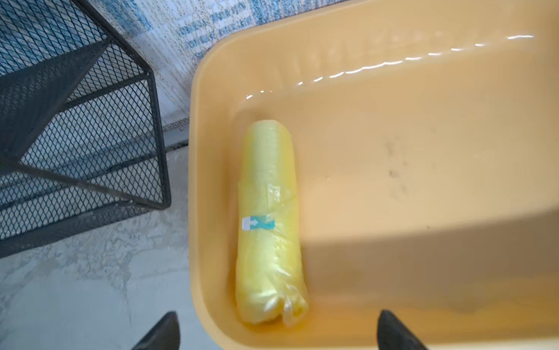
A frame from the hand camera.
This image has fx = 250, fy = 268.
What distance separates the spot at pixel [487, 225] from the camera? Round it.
About 21 centimetres from the camera.
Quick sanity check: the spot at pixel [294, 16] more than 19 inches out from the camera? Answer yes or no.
no
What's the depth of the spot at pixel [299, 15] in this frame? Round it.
21 centimetres, roughly.
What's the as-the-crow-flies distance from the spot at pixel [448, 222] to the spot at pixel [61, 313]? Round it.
approx 39 centimetres
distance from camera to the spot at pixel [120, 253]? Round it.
27 centimetres.
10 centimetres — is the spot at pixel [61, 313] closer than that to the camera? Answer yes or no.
no
